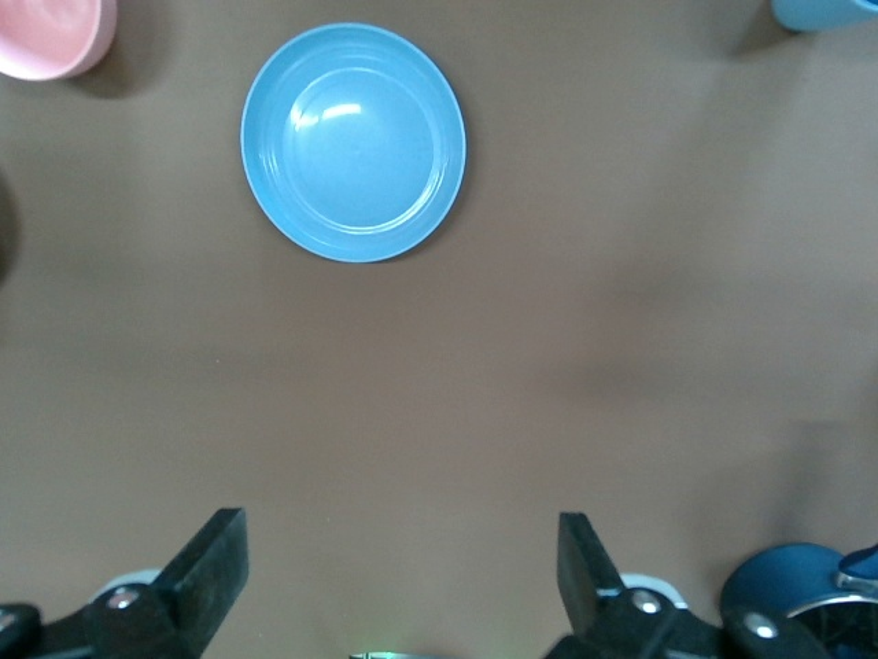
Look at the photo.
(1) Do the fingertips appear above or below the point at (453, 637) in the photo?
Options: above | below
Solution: above
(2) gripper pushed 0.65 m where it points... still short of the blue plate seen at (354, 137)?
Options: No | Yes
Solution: No
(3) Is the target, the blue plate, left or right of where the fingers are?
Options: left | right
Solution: left
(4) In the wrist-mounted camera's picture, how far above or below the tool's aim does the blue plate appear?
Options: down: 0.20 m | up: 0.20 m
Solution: up: 0.20 m
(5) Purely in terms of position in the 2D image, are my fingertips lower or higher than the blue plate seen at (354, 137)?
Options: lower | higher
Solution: lower
